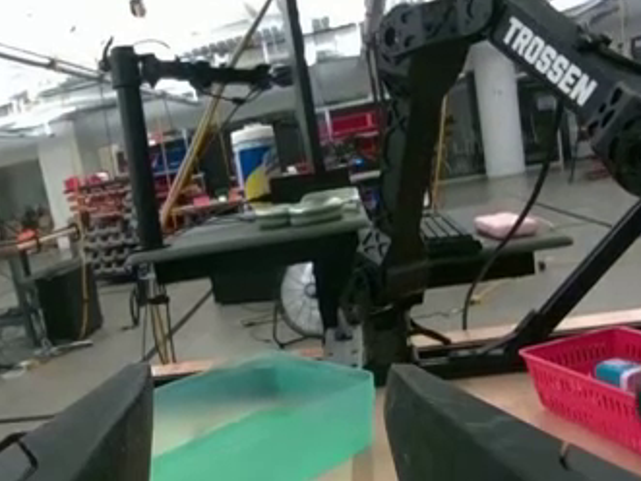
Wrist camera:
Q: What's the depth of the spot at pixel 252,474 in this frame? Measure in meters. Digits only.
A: 0.511
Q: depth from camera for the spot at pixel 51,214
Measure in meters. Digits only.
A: 4.476
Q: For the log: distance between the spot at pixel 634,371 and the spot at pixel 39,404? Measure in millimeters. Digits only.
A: 2849
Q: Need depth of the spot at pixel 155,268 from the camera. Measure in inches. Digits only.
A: 46.2
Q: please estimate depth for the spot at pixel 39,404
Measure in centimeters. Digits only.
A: 283.5
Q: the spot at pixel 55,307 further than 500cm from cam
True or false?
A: False
